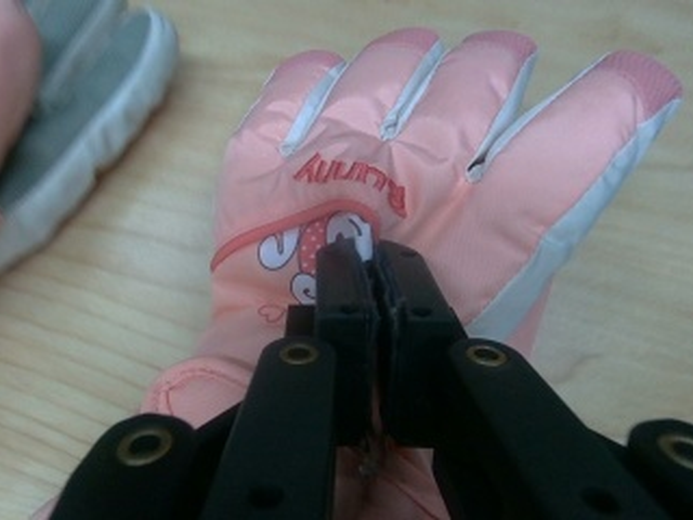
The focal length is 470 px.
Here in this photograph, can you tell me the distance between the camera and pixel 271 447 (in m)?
0.053

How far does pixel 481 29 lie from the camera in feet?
0.739

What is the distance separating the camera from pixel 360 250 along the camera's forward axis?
11.2 cm

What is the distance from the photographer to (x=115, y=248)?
0.159m

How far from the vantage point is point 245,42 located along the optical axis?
0.207 meters

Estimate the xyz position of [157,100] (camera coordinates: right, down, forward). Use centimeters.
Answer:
(-7.1, -6.0, 17.1)

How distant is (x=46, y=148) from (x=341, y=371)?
13.0cm

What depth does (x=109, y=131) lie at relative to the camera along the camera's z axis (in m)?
0.156

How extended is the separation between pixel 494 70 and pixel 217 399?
0.338ft

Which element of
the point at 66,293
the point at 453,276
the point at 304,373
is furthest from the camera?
the point at 66,293

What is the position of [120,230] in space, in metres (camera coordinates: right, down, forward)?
(-0.080, -0.010, 0.162)

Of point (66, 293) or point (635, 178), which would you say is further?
point (635, 178)

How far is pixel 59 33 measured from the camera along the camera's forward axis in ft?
0.526

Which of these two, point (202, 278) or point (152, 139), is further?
point (152, 139)

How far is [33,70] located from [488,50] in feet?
0.448

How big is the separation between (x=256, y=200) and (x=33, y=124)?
84mm

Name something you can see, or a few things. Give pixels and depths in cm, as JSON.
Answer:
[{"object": "pink glove", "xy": [421, 196], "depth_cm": 10.9}]

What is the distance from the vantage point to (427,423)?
81 millimetres
